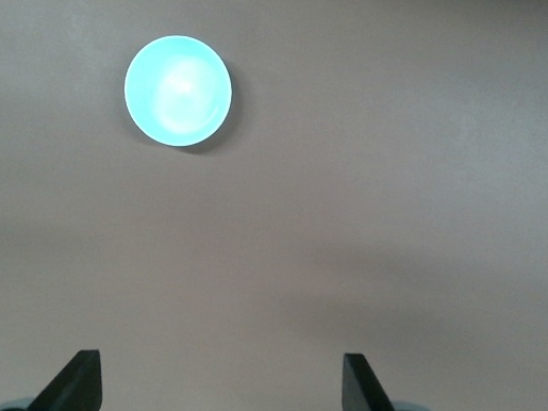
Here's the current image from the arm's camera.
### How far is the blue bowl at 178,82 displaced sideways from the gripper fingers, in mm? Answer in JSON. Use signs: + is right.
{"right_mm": -75}

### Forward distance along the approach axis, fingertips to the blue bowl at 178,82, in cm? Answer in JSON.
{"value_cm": 35.2}

